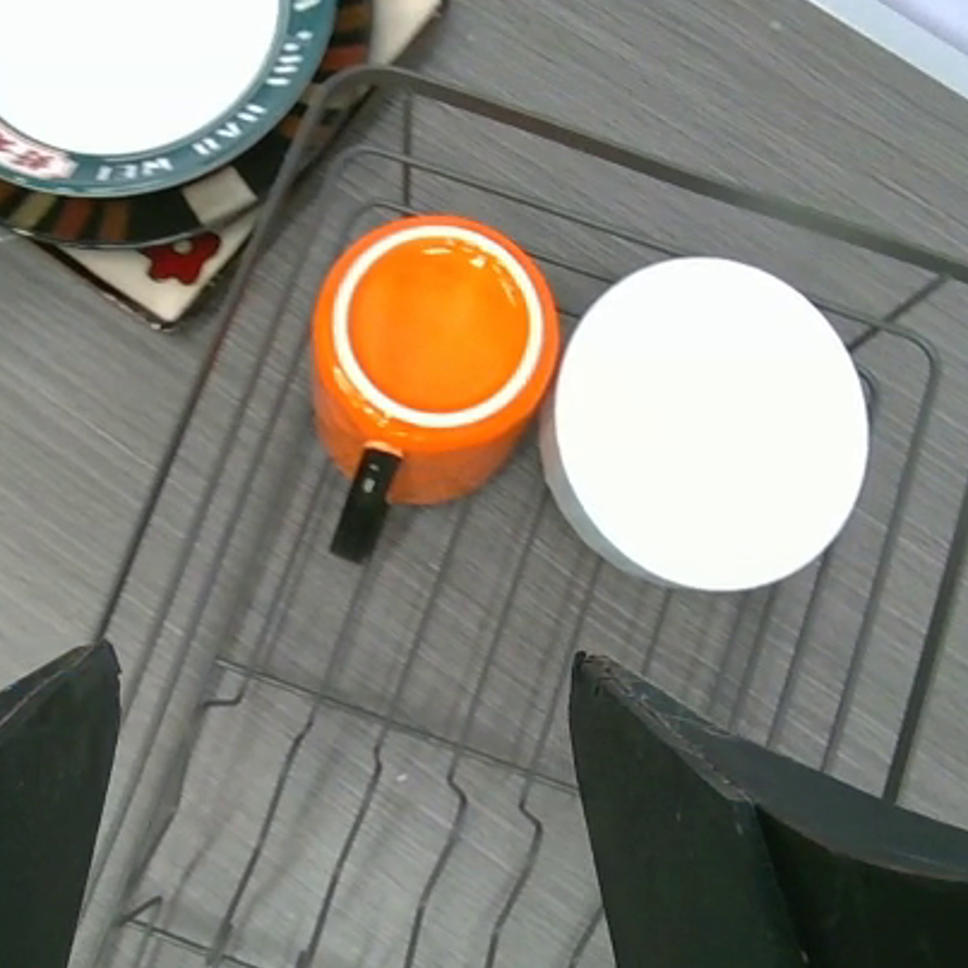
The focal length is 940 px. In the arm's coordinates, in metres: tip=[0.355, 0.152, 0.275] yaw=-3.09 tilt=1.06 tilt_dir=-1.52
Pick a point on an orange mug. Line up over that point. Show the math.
Orange mug: at (435, 335)
Going straight down, the gripper lands at: (352, 715)
Gap right in the image: about 0.027 m
Gap up in the image: about 0.122 m
Image right, in the arm's axes = (cos(yaw), sin(yaw)) = (cos(-3.09), sin(-3.09)) = (-0.999, -0.052)
Image up, in the arm's axes = (-sin(yaw), cos(yaw)) = (0.052, -0.999)
Move = gap right * image right + gap up * image up = 0.027 * (-0.999, -0.052) + 0.122 * (0.052, -0.999) = (-0.021, -0.123) m
Target = tip + move = (0.355, 0.152) + (-0.021, -0.123) = (0.334, 0.029) m
Distance to move = sqrt((-0.021)^2 + (-0.123)^2) = 0.125 m
Already lined up (within 0.02 m)? 0.125 >= 0.02, so no
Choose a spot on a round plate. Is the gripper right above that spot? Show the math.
Round plate: at (99, 92)
Going straight down, the gripper lands at: (352, 715)
Gap right in the image: about -0.114 m
Gap up in the image: about 0.273 m
Image right, in the arm's axes = (cos(yaw), sin(yaw)) = (cos(-3.09), sin(-3.09)) = (-0.999, -0.052)
Image up, in the arm's axes = (-sin(yaw), cos(yaw)) = (0.052, -0.999)
Move = gap right * image right + gap up * image up = -0.114 * (-0.999, -0.052) + 0.273 * (0.052, -0.999) = (0.128, -0.267) m
Target = tip + move = (0.355, 0.152) + (0.128, -0.267) = (0.483, -0.115) m
Distance to move = sqrt(0.128^2 + (-0.267)^2) = 0.296 m
Lined up (within 0.02 m)? 0.296 >= 0.02, so no
